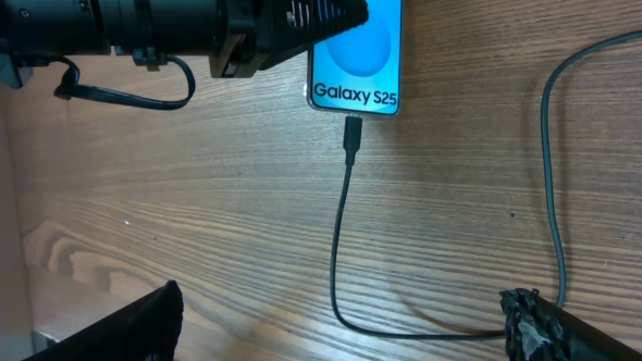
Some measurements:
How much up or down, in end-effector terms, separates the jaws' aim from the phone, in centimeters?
up by 3.7 centimeters
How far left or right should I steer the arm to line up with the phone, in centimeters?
right by 0.5 centimeters
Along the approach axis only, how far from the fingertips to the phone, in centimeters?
around 18.2 centimeters
